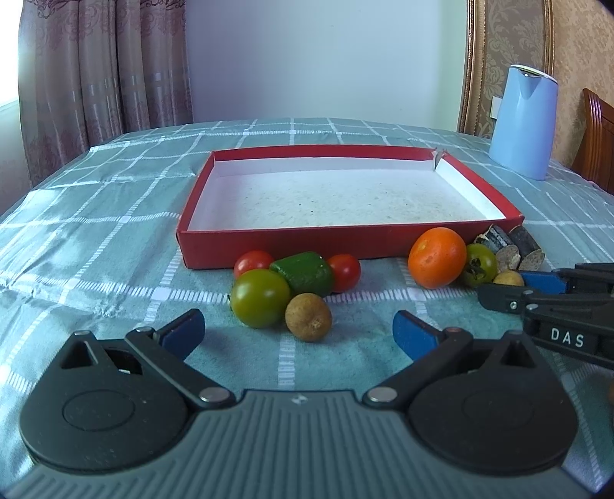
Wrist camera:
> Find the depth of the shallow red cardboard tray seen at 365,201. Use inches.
around 11.6 in
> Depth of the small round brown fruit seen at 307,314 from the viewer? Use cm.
around 14.4 cm
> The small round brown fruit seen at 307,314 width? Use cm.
around 2.6 cm
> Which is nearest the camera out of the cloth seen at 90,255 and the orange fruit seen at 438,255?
the orange fruit
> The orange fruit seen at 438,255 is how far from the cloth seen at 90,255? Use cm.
around 28.7 cm
